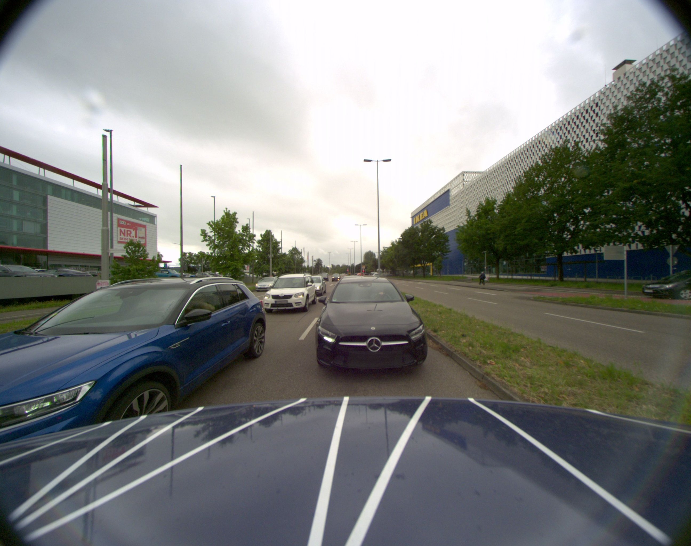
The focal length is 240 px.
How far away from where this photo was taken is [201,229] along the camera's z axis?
3040 cm

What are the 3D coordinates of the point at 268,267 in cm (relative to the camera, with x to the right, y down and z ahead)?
(-1481, -155, 4586)

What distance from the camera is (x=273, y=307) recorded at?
30.8 ft

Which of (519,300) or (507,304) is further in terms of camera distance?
(519,300)

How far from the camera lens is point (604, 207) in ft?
62.4

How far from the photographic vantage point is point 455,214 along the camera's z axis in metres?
79.8

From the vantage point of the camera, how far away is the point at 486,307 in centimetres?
1150

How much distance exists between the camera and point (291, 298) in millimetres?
9639

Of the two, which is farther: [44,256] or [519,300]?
[44,256]

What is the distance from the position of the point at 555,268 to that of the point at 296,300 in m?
42.4

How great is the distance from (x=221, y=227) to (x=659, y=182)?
39902mm

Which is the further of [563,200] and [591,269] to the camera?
[591,269]

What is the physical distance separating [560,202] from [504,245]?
8.47 metres

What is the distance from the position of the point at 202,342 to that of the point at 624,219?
28.4 metres

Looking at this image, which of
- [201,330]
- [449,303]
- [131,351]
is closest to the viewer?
[131,351]

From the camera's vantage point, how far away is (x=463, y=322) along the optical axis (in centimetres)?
720

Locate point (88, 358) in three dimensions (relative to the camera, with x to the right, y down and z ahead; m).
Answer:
(-2.25, 0.72, 2.12)

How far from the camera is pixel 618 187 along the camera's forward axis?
18.0m

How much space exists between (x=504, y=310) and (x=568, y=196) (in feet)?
80.0

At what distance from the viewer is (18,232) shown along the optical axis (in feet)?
178

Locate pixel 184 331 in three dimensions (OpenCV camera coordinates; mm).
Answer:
(-1783, 614, 2673)

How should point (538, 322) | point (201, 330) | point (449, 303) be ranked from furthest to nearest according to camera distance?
point (449, 303)
point (538, 322)
point (201, 330)

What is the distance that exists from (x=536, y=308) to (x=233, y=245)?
3149 cm
